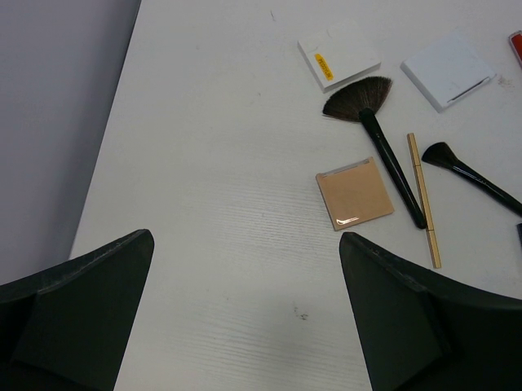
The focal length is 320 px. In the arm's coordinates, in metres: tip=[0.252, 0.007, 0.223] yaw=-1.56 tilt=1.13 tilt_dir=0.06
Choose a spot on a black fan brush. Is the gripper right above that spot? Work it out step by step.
Black fan brush: pixel (356, 103)
Where the gripper would land: (270, 262)
Gap right in the picture ≈ 0.101 m
Gap up in the picture ≈ 0.182 m
Picture right, in the arm's axes = (cos(yaw), sin(yaw)) = (cos(-1.56), sin(-1.56)) = (0.011, -1.000)
Picture up, in the arm's axes = (-sin(yaw), cos(yaw)) = (1.000, 0.011)
Move = gap right × picture right + gap up × picture up = 0.101 × (0.011, -1.000) + 0.182 × (1.000, 0.011) = (0.183, -0.099) m
New position = tip + move = (0.252, 0.007) + (0.183, -0.099) = (0.435, -0.092) m
Length of the move = √(0.183² + (-0.099)²) = 0.208 m
Lined up (within 0.02 m)? 0.208 ≥ 0.02, so no
